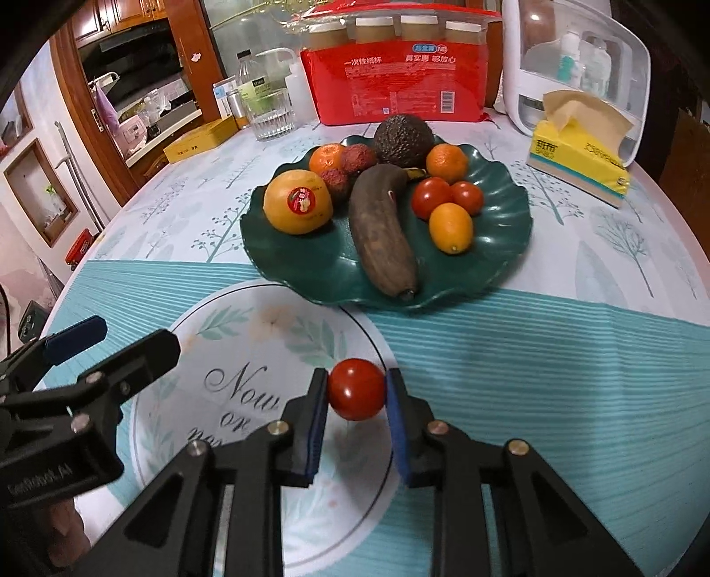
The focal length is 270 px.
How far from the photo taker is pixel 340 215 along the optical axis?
21.9 cm

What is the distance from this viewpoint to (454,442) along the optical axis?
6.9cm

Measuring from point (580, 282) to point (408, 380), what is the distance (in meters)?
0.156

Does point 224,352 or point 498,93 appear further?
point 498,93

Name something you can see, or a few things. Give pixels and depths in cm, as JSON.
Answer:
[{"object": "cherry tomato", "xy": [356, 389], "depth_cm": 10.5}, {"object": "plate", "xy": [320, 270], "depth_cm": 18.2}, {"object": "kumquat", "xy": [451, 227], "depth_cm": 16.2}, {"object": "banana", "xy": [383, 231], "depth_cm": 15.3}, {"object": "stickered citrus", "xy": [298, 202], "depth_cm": 18.0}]

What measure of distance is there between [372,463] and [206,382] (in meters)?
0.118

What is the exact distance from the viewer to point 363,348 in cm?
15.6

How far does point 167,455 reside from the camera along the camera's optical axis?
0.127 m

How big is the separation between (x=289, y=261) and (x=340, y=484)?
0.480 ft

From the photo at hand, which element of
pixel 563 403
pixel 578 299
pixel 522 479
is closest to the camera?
pixel 522 479

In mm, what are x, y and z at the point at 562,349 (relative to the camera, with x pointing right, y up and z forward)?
(128, -27, 132)

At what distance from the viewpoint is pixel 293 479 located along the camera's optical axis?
64 mm

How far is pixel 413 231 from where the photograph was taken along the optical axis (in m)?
0.196

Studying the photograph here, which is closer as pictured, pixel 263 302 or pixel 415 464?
pixel 415 464

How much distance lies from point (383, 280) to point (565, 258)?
0.157 meters

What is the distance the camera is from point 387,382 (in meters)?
0.111

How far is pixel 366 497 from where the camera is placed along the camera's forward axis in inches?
4.27

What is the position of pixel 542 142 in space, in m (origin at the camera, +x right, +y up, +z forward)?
(0.215, 0.188, 0.215)
